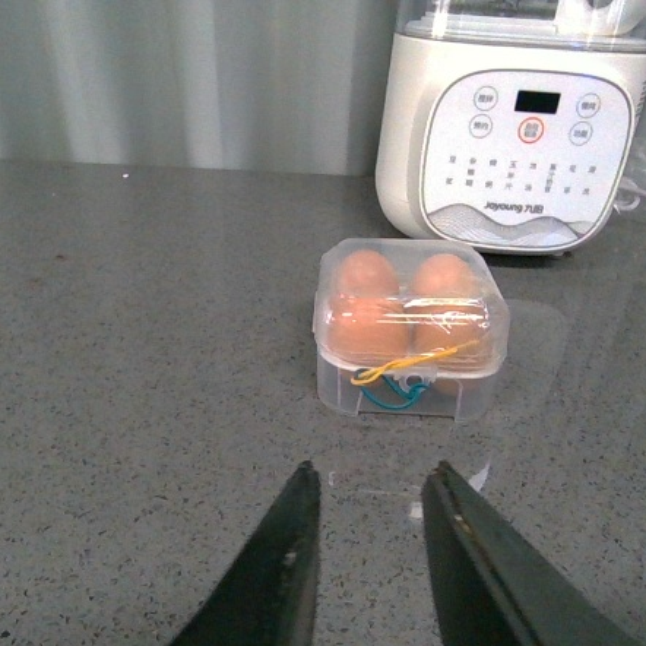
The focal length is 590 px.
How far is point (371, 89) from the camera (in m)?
0.668
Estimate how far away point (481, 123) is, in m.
0.424
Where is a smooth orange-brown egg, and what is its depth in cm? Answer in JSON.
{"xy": [366, 274], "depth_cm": 32.9}
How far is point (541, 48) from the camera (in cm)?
40.2
